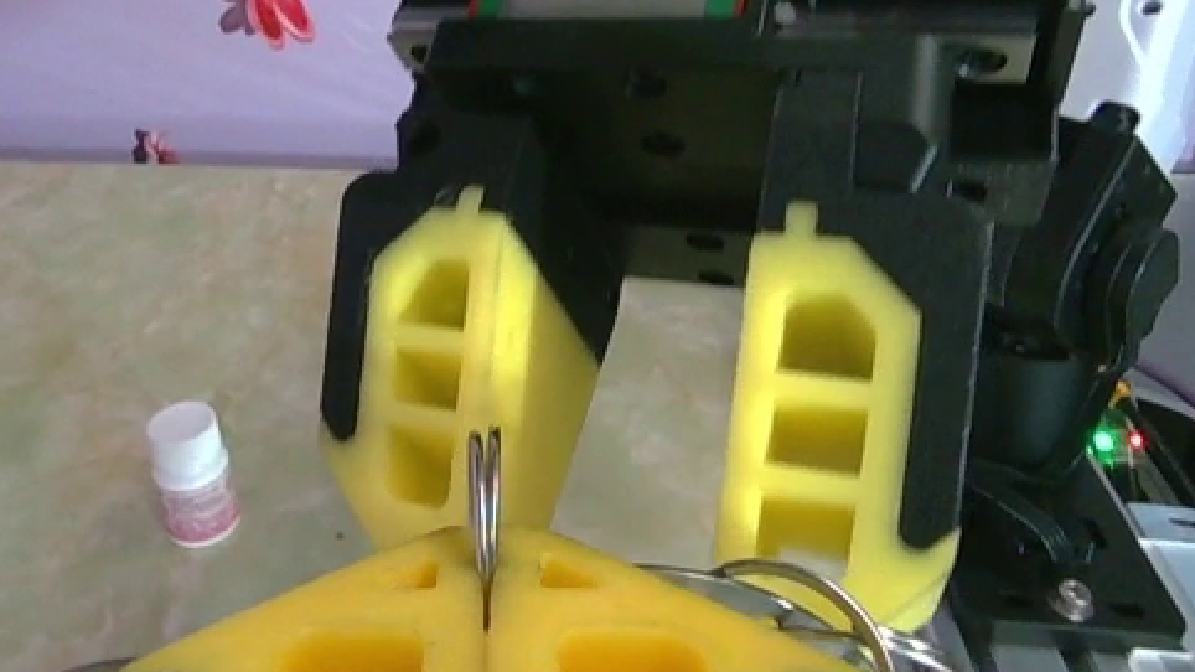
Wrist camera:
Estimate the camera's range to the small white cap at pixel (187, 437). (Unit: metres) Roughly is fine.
0.36 metres.
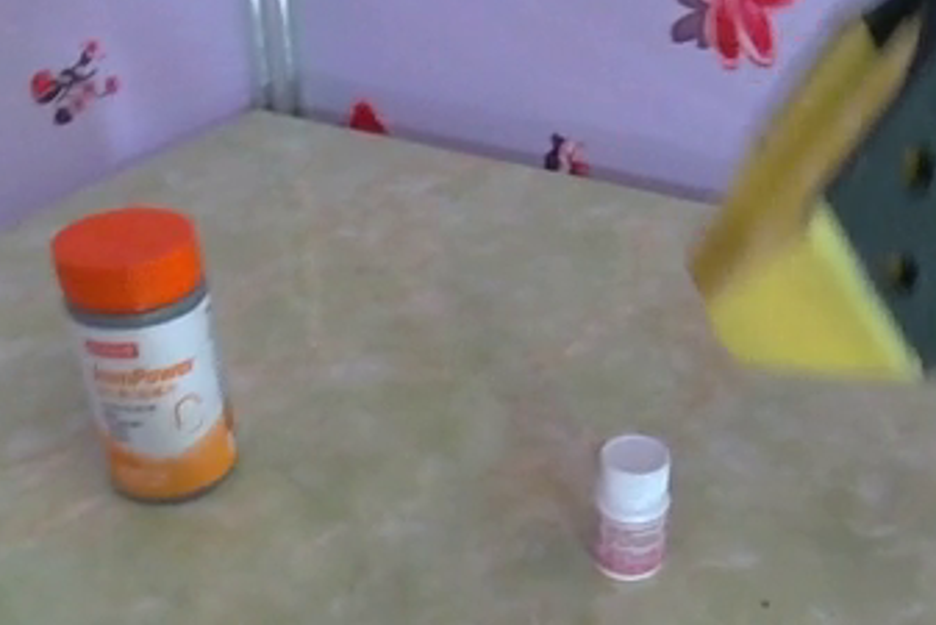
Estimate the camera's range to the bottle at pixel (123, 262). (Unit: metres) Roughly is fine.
0.39 metres.
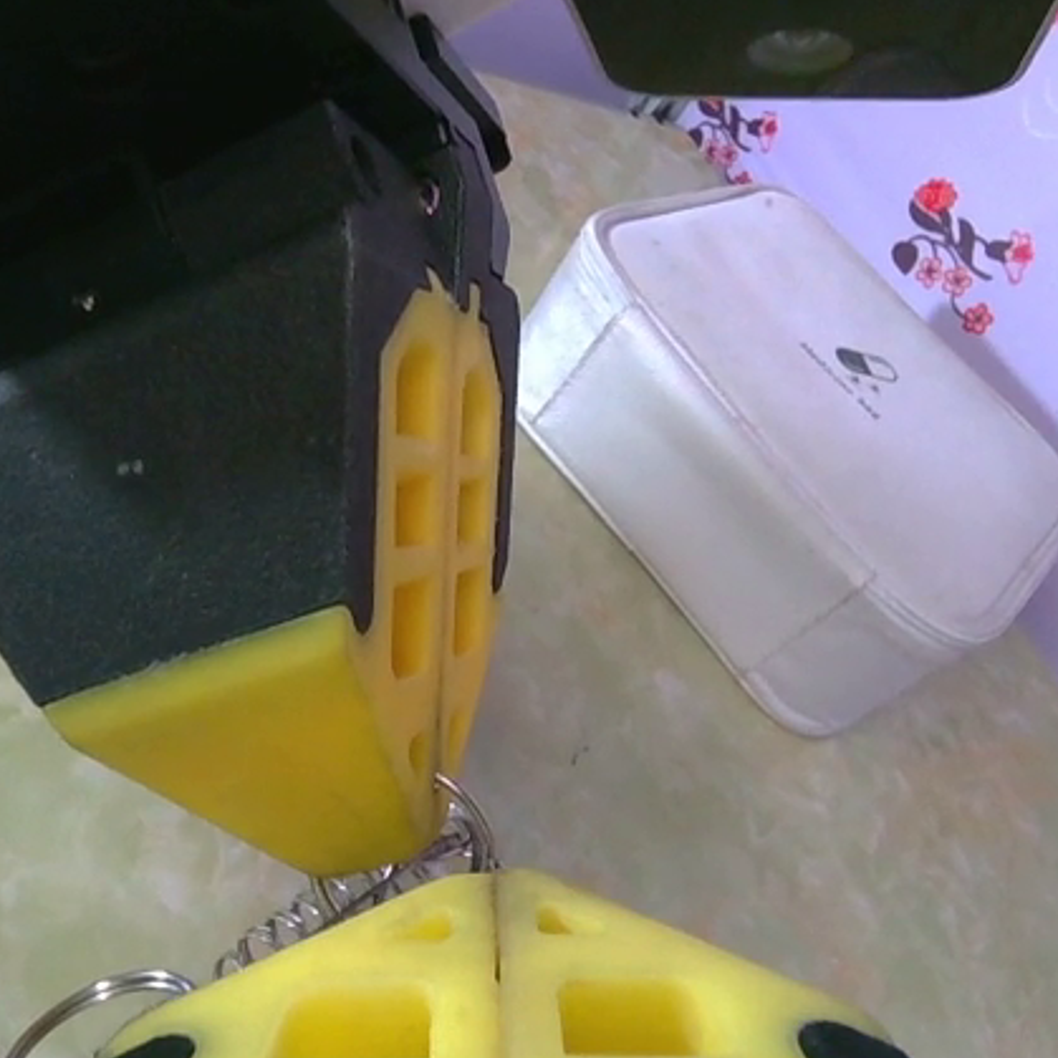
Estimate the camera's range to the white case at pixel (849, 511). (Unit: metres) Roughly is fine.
0.41 metres.
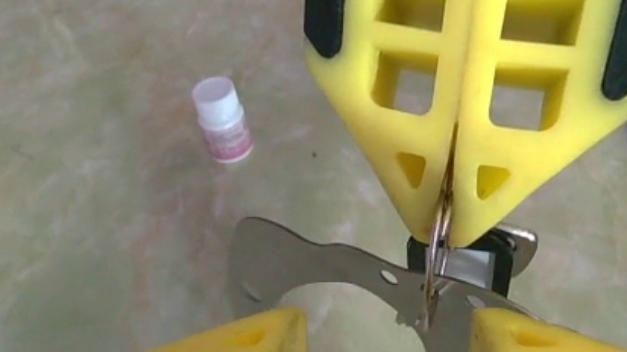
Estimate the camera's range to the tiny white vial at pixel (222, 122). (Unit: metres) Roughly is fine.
0.36 metres.
